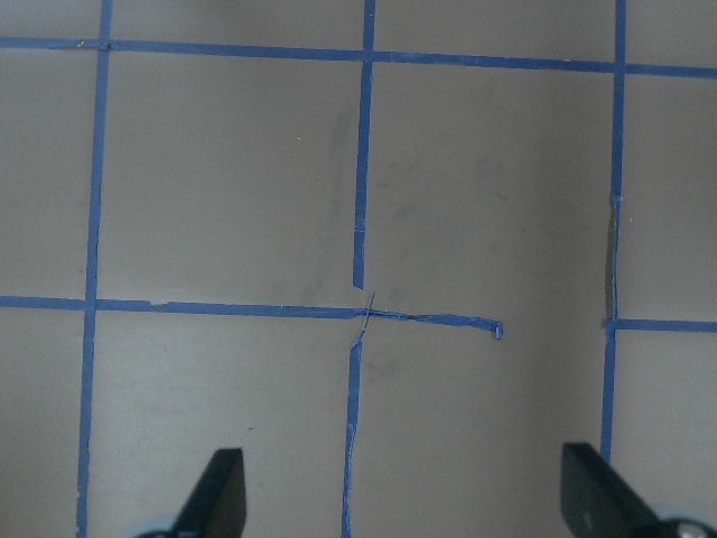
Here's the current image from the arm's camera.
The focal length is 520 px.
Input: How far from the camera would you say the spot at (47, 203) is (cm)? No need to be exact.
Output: About 48 centimetres.
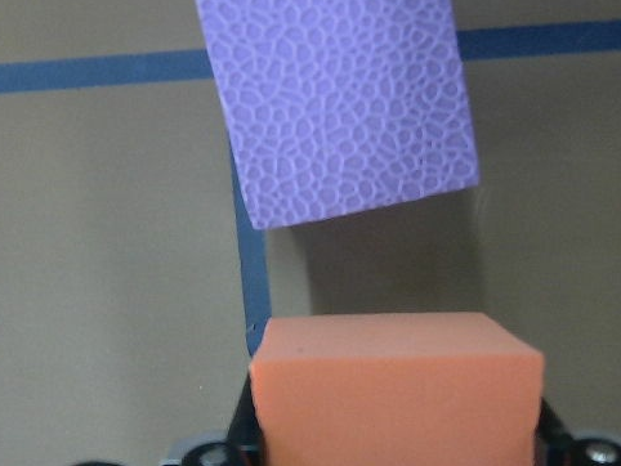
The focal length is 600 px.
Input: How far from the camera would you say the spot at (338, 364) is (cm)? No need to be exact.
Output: About 12 centimetres.
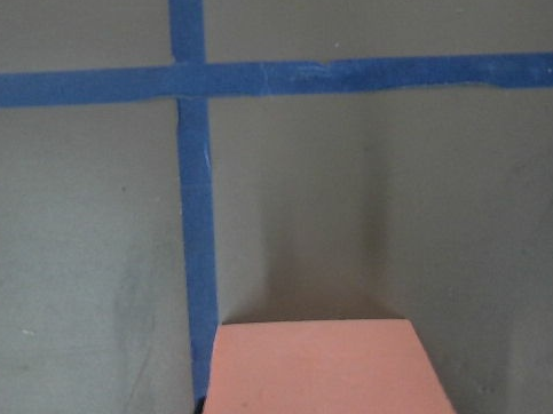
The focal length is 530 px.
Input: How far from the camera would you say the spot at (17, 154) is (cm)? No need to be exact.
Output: About 17 centimetres.
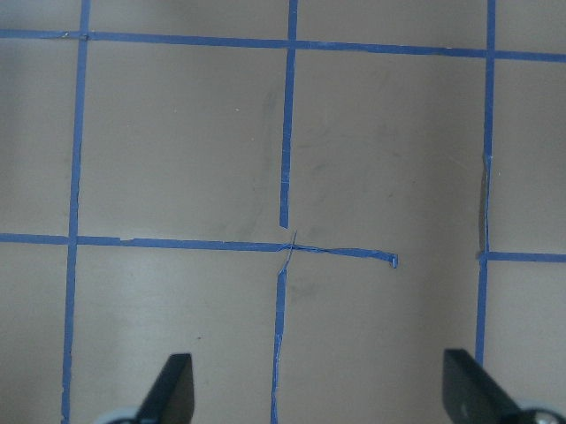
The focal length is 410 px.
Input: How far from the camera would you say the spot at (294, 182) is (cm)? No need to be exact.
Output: About 48 centimetres.
